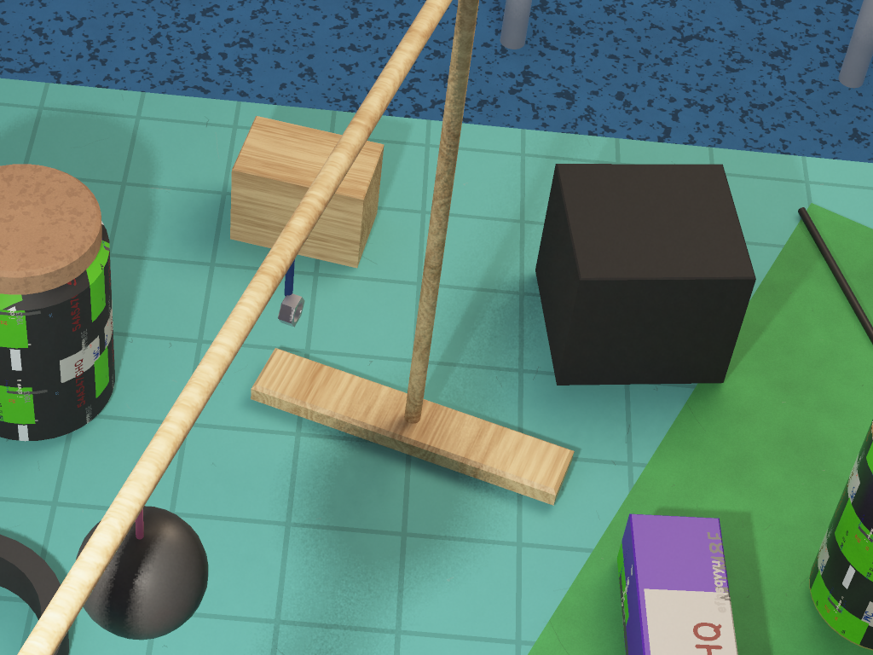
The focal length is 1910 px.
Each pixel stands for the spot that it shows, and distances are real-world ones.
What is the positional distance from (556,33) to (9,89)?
3.692ft

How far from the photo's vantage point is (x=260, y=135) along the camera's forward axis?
3.317ft

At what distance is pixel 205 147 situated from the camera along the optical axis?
3.535 ft

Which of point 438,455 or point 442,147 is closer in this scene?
point 442,147

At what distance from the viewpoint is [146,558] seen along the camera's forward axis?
0.555 meters

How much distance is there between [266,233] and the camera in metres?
1.020

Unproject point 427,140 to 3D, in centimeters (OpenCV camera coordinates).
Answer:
(-0.5, -10.8, 109.9)

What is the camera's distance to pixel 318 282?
1.015m

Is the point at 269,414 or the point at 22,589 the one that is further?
the point at 269,414

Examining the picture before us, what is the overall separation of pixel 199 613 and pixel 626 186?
30.4cm

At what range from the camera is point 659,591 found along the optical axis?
854mm

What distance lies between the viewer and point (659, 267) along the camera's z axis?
93.2cm

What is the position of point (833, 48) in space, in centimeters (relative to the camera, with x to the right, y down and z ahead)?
(45.0, -31.6, 216.7)

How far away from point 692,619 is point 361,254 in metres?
0.293

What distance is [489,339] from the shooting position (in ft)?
3.279

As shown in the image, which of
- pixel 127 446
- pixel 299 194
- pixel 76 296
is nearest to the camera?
pixel 76 296

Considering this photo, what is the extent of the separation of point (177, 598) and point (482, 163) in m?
0.568
